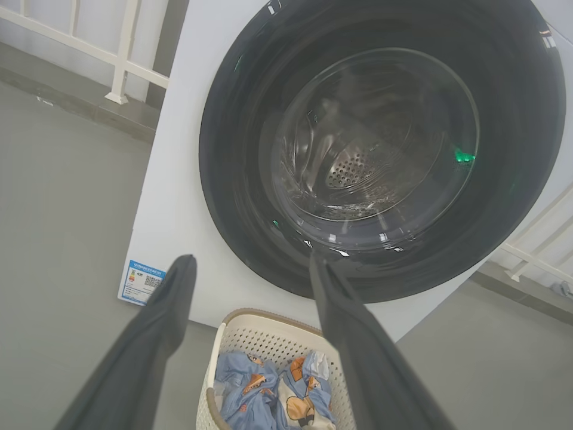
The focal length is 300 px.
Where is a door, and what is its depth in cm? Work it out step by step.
Pixel: (237, 180)
Edge pixels: (199, 151), (557, 151)
Size in the image = 557 − 199 = 358 px
Physical size ≈ 47.3 cm
Distance = focal length × physical size / size in the image = 300 × 47.3 / 358 = 39.6 cm
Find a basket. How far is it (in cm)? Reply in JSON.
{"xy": [261, 325], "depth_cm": 57.8}
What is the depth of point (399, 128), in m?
0.435
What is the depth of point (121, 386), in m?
0.061
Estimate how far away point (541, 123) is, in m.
0.359
